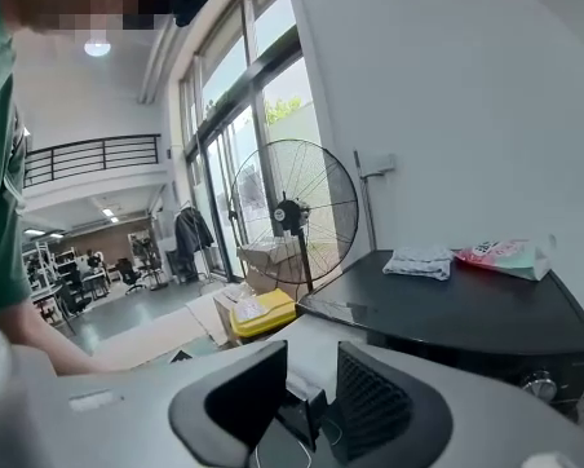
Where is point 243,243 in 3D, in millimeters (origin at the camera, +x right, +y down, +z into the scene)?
(-653, 127, 2607)

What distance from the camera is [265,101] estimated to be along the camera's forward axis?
187.3cm

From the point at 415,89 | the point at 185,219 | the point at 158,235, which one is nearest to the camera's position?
the point at 415,89

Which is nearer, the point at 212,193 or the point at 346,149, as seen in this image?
the point at 346,149

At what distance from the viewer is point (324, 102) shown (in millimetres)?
1047

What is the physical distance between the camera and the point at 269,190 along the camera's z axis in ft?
6.506

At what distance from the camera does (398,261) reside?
520 millimetres

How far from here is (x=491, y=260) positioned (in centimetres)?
32.6

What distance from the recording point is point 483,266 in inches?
13.51

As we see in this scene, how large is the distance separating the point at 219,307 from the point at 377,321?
147.9cm

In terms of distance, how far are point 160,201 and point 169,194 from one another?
1.140 m

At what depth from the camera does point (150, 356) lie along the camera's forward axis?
1.548 metres

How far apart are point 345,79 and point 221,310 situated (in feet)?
5.859

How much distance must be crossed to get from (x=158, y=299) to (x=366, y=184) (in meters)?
3.911

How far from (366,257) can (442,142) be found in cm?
63.1

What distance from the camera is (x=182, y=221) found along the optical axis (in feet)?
9.686

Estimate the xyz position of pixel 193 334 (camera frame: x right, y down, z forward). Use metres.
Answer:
(-1.066, 1.039, 1.827)

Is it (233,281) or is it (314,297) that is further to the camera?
(233,281)

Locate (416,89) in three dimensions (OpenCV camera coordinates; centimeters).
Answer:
(56.1, -68.8, 69.6)

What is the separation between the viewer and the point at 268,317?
3.145ft

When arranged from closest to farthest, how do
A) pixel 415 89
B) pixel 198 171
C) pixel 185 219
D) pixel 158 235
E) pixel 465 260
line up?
pixel 465 260 < pixel 415 89 < pixel 185 219 < pixel 198 171 < pixel 158 235

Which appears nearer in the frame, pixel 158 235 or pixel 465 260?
pixel 465 260

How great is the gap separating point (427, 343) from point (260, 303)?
1019 mm
